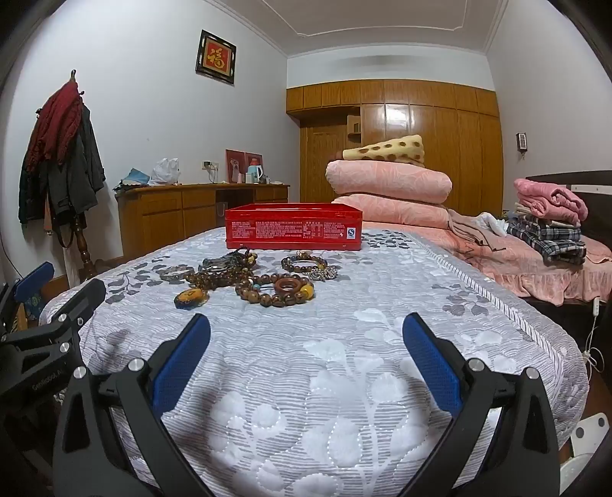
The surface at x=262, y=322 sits 179 mm from the camera.
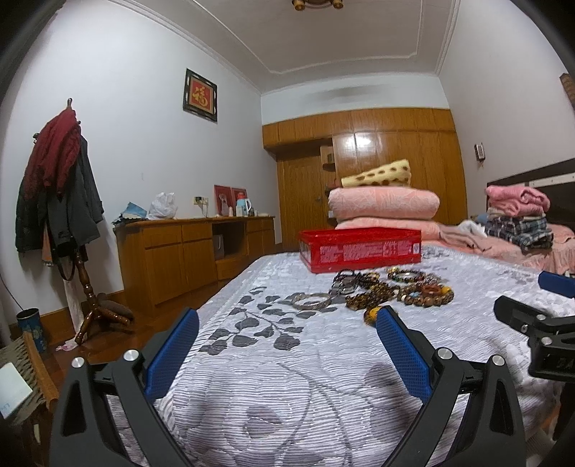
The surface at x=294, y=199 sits 4327 mm from the camera.
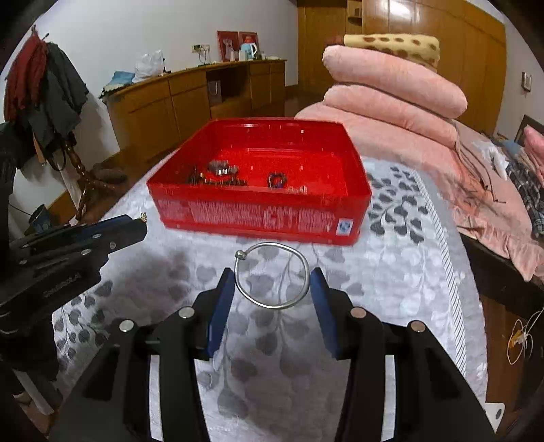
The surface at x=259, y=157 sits 374 mm from the camera.
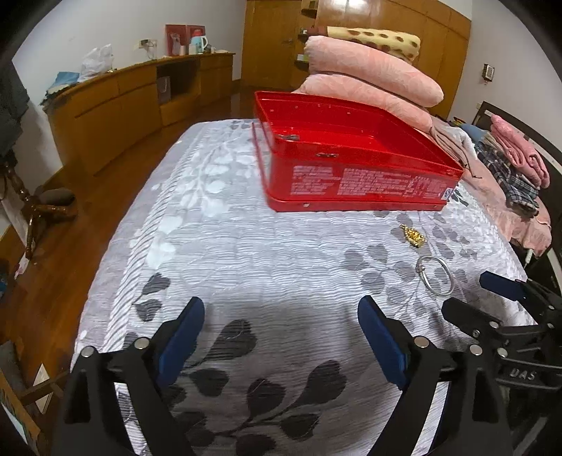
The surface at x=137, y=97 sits 1012 mm from the camera.
